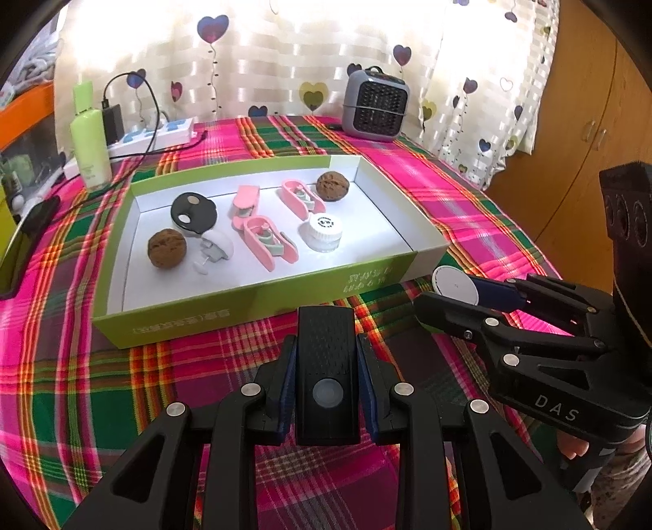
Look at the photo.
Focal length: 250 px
**If this photo were flipped upside down, would the grey heater appear above the white cap located at (324, 227)? Answer in JSON.**
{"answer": "no"}

**If a list named the grey heater as the bulky one and the black disc as the compact one, would the list contain an error? Answer in JSON.**
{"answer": "no"}

**To list the grey heater ahead of the black disc when naming things across the image from one edge to the other, which edge, left or right, do you begin at? Answer in JSON.**
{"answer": "right"}

**Would a block dropped immediately to the image-left of the white cap located at (324, 227) crowd the space between the white cap located at (324, 227) and the black disc? Answer in JSON.**
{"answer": "yes"}

**If the camera moved only as far as the grey heater is away, would it still fall short of the white cap located at (324, 227)? Answer in JSON.**
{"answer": "no"}

**Ranked by vertical place in the image, with rank 1 nearest the top edge, which of the white cap located at (324, 227) or the grey heater has the lower-numbered rank? Answer in JSON.**
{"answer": "the grey heater"}

